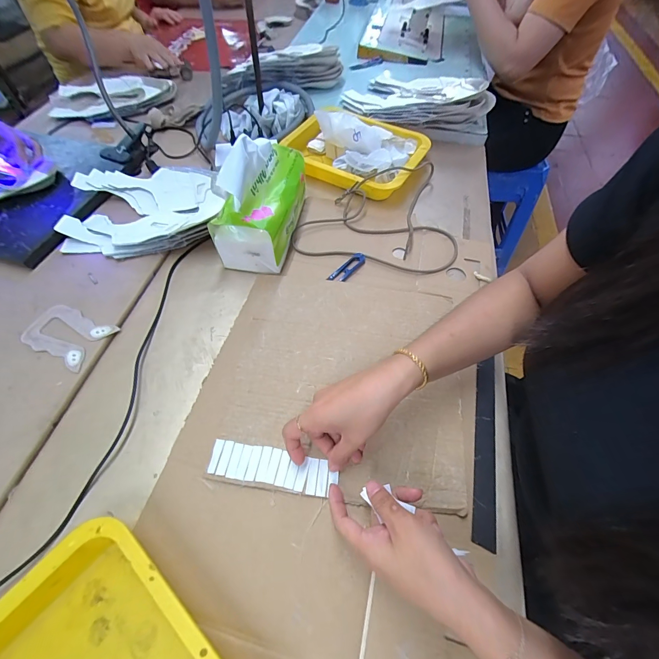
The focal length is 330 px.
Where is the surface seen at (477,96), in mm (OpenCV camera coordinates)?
(293, -461, 644)

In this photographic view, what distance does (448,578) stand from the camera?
23.4cm

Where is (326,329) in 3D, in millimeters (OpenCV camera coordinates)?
(-4, 0, 446)

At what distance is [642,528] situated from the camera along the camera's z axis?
0.544 ft

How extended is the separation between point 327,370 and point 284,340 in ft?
0.23

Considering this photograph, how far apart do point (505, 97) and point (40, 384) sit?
3.947 feet

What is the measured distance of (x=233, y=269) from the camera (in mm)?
511

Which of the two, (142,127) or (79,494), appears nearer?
(79,494)

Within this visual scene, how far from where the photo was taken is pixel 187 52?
934 millimetres

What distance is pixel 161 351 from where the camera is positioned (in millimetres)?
436

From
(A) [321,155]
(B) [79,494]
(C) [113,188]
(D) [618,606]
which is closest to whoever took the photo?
(D) [618,606]

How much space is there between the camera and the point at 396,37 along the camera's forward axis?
92.1cm

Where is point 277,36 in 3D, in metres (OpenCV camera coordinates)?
(-0.162, -0.911, 1.012)

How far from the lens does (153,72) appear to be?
33.36 inches

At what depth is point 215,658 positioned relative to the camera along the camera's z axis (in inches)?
9.94

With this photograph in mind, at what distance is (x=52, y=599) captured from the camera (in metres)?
0.29

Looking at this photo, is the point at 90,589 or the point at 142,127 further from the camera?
the point at 142,127

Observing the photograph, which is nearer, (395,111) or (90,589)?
(90,589)

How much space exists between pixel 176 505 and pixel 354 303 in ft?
1.05

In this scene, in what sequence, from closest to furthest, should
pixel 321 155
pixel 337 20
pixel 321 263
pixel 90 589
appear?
pixel 90 589 < pixel 321 263 < pixel 321 155 < pixel 337 20

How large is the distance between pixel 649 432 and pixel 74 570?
452 mm

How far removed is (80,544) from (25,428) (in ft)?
0.58

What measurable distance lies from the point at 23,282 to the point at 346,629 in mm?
611
